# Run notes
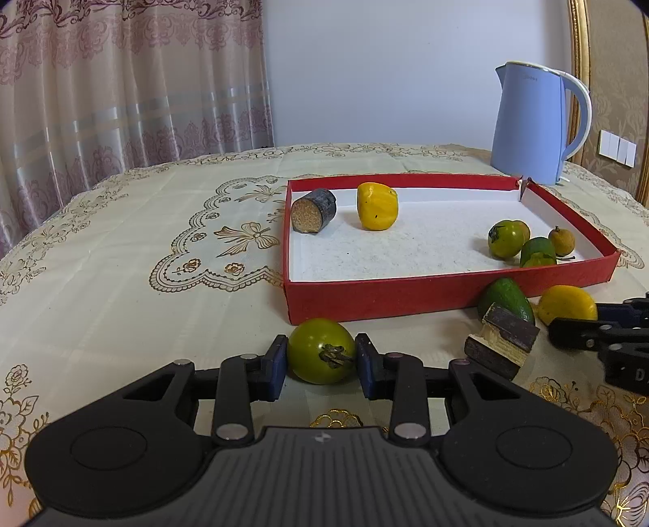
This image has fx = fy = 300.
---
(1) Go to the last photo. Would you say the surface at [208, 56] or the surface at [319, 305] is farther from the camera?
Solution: The surface at [208, 56].
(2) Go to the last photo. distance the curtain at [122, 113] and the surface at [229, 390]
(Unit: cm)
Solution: About 95.1 centimeters.
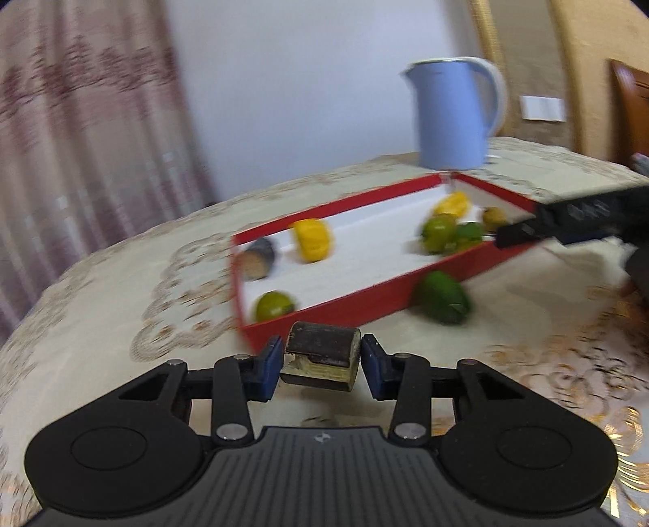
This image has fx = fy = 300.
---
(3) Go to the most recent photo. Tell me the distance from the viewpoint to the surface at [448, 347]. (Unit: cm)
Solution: About 18.1 centimeters.
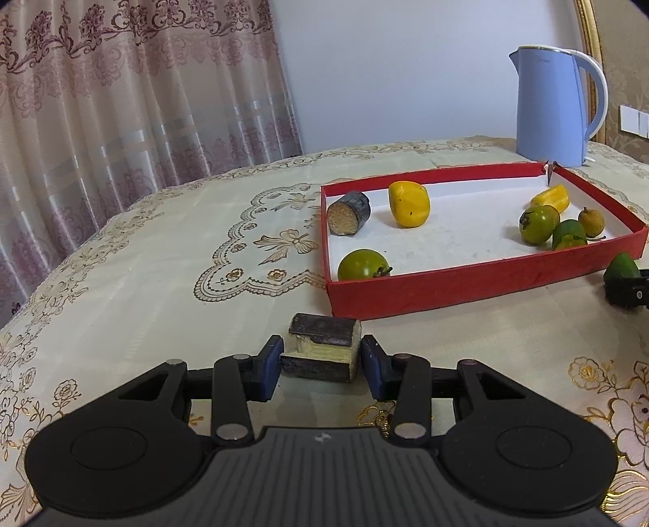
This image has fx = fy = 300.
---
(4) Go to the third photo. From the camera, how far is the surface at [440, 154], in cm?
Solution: About 49.6 centimeters.
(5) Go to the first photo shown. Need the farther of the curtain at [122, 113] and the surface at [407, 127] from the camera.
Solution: The surface at [407, 127].
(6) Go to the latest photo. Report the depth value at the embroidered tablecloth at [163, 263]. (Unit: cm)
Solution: About 32.1 centimeters.
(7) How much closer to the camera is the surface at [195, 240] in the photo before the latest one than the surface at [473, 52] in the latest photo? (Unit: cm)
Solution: 33.6 centimeters.
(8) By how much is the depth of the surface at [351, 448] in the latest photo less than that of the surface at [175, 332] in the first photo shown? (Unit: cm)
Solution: 12.7 centimeters.
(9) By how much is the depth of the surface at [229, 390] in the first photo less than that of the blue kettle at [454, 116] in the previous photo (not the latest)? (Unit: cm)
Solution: 40.8 centimeters.
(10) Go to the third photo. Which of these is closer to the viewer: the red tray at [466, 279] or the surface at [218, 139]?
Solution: The red tray at [466, 279].
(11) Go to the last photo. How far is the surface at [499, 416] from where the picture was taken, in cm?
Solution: About 6.0 centimeters.
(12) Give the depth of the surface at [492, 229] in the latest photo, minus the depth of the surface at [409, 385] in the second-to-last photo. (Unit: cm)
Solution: 17.5 centimeters.
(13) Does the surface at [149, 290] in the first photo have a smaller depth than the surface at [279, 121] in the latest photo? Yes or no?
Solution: Yes.
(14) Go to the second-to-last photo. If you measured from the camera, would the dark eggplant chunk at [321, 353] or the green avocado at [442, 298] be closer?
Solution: The dark eggplant chunk.
